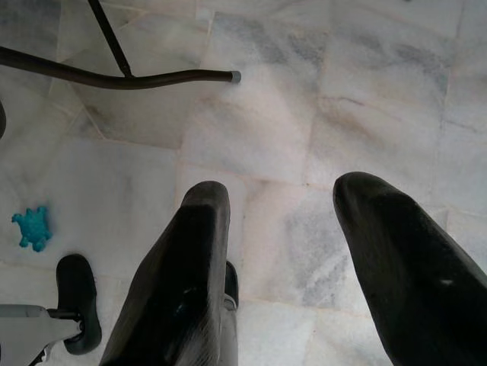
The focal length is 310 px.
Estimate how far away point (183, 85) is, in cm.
68.4
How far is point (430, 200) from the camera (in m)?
0.680
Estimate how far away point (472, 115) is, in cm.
70.1
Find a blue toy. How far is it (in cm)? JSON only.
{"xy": [33, 227], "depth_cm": 62.9}
